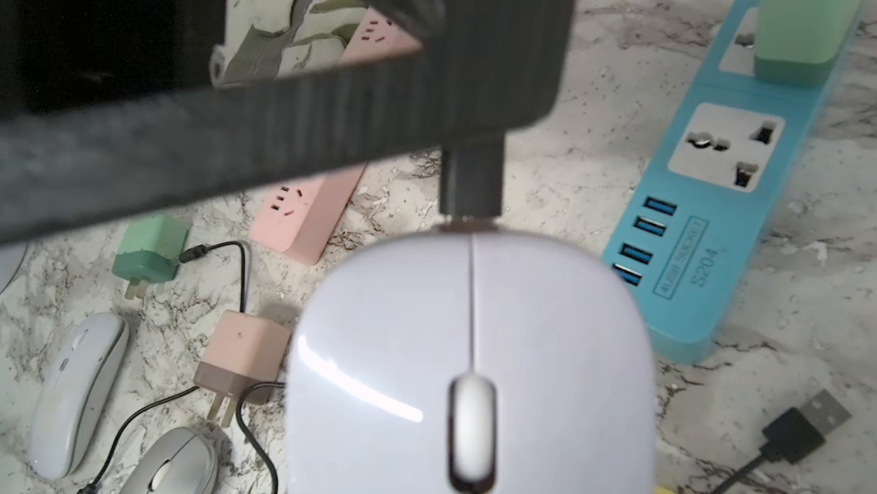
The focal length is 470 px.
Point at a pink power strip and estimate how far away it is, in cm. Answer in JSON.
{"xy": [296, 219], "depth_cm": 28.7}
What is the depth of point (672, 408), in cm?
19.4
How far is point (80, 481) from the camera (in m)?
0.324
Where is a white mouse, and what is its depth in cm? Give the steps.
Pixel: (82, 371)
Edge pixels: (44, 382), (103, 405)
Size in pixels = √((103 − 44)² + (405 − 382)²) = 63 px
Actual size ≈ 4.6 cm
Distance from the camera = focal length × actual size ÷ size in pixels = 470 × 4.6 ÷ 63 = 34.3 cm
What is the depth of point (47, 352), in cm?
39.8
